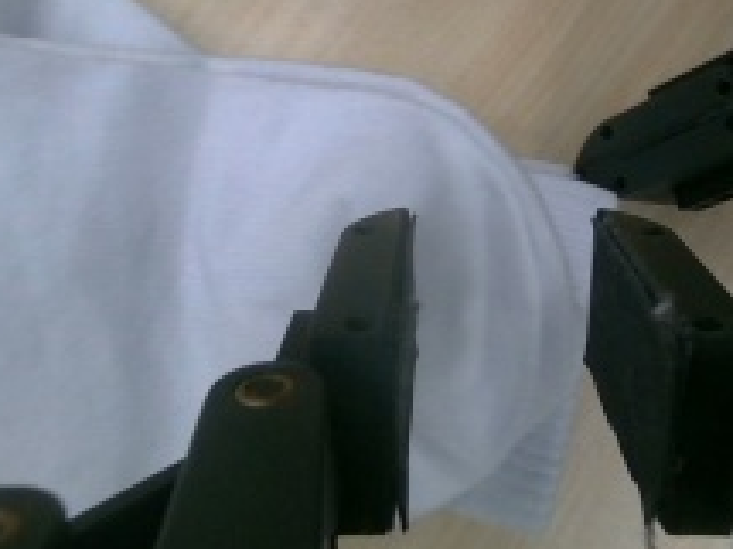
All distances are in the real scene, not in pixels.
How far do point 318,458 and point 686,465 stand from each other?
3.8cm

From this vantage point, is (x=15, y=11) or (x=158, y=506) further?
(x=15, y=11)

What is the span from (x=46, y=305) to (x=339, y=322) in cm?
10.0

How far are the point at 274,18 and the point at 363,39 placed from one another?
0.020 m

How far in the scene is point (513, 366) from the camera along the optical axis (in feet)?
0.385

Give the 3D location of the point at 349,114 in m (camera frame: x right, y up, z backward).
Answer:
(-0.003, 0.031, -0.141)

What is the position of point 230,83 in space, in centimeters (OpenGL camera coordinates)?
(-2.9, 4.1, -16.0)

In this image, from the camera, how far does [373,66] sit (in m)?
0.165

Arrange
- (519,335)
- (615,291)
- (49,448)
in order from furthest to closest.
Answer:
(49,448) > (519,335) > (615,291)

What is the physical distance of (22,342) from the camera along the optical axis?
0.504 ft

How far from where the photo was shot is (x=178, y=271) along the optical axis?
15.9cm

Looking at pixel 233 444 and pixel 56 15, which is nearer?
pixel 233 444

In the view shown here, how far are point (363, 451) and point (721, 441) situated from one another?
0.036 metres

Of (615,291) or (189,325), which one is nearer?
(615,291)

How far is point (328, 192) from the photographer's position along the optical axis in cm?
14.2

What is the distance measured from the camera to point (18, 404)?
0.148 meters

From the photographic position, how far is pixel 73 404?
151mm

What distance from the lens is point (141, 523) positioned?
0.220 ft

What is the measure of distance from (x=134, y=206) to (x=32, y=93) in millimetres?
30

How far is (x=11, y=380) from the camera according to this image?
0.488ft

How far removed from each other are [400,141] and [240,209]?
4.0cm

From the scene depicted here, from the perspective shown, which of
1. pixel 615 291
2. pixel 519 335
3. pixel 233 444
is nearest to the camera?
pixel 233 444

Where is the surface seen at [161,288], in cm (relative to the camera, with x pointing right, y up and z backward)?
(-4.2, -0.2, -15.7)
